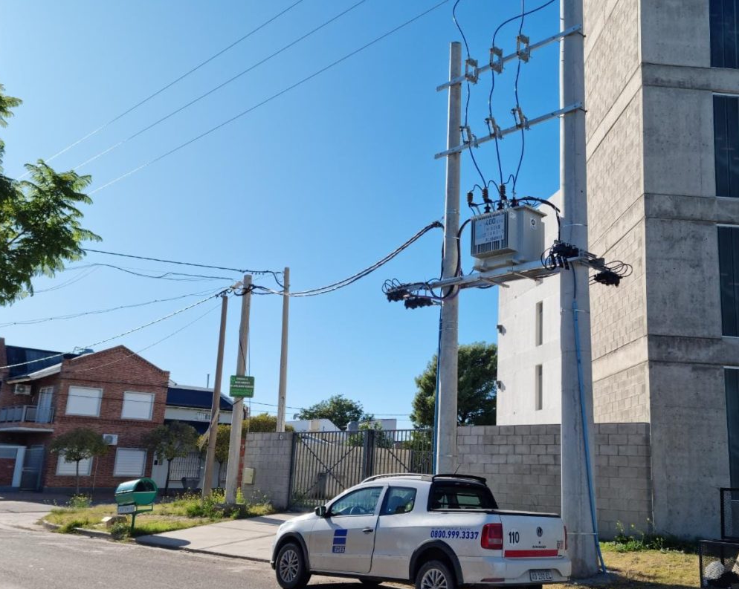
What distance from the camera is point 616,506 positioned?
14.1 metres

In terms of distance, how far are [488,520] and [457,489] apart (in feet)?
4.52

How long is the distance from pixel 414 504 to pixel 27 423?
39529 millimetres

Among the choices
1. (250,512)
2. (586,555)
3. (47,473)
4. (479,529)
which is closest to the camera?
(479,529)

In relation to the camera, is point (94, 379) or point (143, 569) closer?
point (143, 569)

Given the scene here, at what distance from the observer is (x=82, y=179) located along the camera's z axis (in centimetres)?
1076

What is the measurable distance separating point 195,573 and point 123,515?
25.7 ft

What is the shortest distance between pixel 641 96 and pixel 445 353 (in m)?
7.75

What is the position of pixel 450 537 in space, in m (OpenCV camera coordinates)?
(0.92, 2.76, 8.49)

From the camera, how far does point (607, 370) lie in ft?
57.3

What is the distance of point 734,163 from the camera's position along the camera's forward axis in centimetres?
1588

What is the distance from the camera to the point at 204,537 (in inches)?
644

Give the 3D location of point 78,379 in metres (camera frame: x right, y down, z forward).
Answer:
(-17.17, 5.00, 43.94)

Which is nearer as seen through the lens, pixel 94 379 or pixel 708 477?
pixel 708 477

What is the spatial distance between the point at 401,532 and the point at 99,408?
39.3 meters

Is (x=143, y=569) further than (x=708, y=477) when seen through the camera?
No

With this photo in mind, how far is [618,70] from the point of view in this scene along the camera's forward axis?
1793 centimetres

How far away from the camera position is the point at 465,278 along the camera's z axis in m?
12.6

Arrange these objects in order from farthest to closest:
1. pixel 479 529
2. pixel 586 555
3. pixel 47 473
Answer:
pixel 47 473 → pixel 586 555 → pixel 479 529

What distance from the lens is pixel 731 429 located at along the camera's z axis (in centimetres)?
1444

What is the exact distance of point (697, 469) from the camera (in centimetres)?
1413

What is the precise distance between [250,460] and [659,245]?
12658mm

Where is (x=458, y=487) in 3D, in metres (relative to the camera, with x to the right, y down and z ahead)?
(1.15, 2.50, 9.70)
